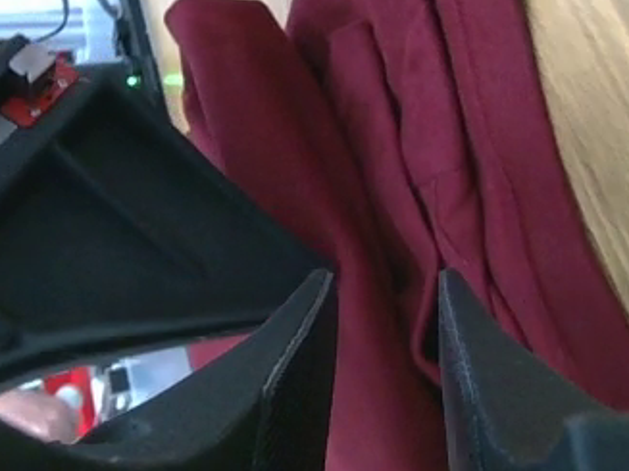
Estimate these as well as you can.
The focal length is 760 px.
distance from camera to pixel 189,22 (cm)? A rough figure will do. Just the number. 22
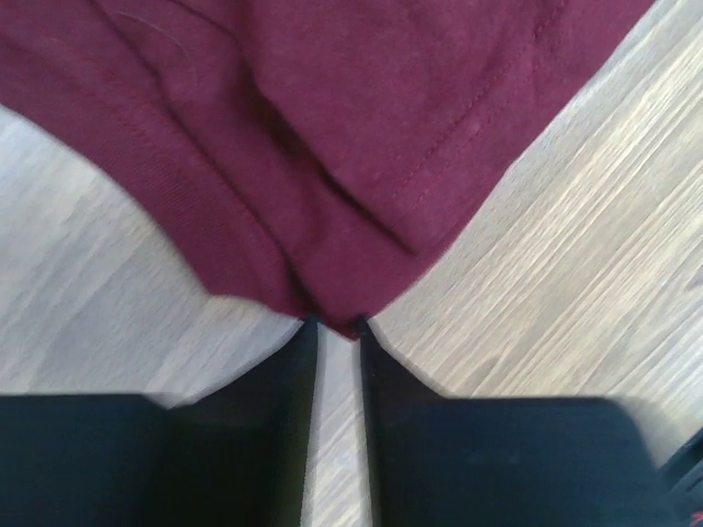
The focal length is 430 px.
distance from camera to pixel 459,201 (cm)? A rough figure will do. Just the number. 16
